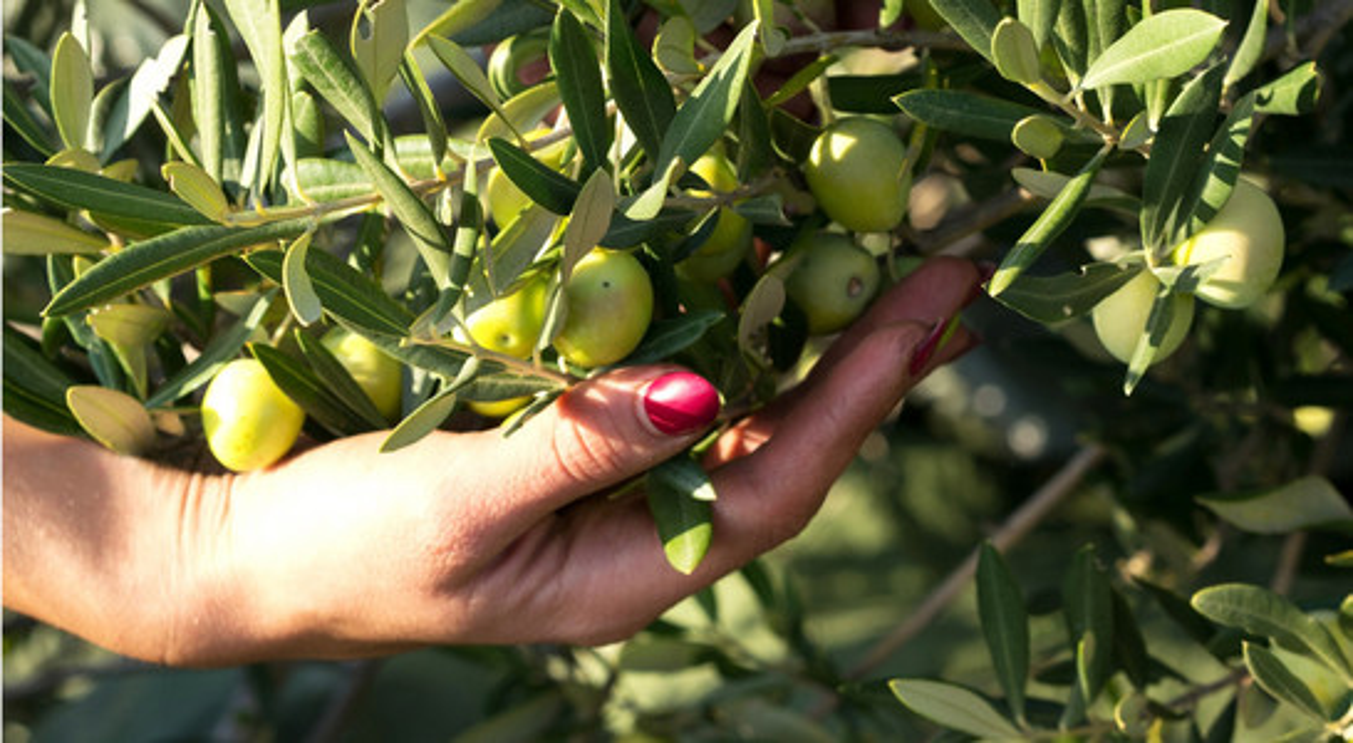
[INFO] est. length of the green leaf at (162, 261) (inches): 2
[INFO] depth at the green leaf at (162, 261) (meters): 0.45
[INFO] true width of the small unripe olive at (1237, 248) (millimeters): 24
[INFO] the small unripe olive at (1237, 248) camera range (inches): 17
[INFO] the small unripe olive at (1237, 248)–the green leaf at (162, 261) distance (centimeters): 21
